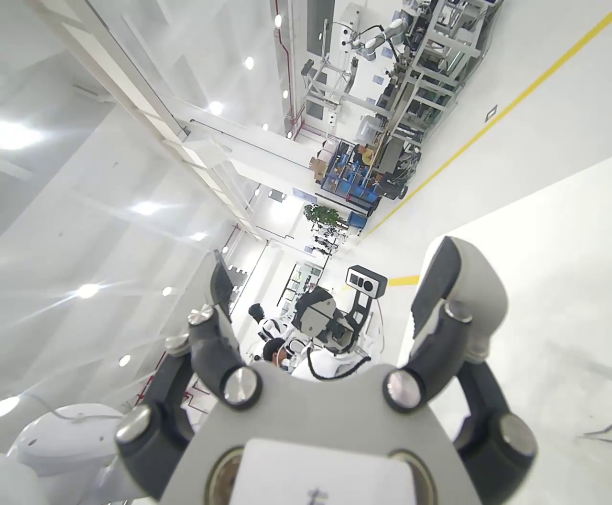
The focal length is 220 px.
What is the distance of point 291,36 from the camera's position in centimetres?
511.9

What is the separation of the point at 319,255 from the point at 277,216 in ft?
6.46

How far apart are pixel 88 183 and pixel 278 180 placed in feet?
11.30

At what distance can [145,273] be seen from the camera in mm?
4593

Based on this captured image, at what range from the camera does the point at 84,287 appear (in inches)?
140.55

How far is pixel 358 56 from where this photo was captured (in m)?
3.94

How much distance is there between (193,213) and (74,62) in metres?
3.16

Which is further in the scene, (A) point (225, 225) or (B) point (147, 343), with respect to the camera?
(A) point (225, 225)

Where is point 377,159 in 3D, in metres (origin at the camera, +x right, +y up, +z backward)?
(1.060, 1.528, -4.228)

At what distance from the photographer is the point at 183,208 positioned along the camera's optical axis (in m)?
5.15

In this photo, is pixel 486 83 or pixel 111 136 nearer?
pixel 486 83

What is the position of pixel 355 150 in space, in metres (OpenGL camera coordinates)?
(0.716, 1.987, -4.944)

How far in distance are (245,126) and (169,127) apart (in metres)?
2.10

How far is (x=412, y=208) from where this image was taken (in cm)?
309.8

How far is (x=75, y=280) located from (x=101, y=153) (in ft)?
6.83

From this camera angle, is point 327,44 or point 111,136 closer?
point 111,136

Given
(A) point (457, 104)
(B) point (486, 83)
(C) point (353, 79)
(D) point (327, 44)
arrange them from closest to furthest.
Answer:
(B) point (486, 83), (A) point (457, 104), (C) point (353, 79), (D) point (327, 44)

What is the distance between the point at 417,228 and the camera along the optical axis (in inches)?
104.82

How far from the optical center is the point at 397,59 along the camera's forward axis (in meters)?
3.42

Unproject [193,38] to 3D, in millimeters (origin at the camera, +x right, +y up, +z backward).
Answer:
(-2192, 3312, -3566)

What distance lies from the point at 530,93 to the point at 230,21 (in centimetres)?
514.4

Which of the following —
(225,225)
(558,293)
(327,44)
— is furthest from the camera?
(225,225)

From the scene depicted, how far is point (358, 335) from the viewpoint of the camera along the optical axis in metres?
0.38
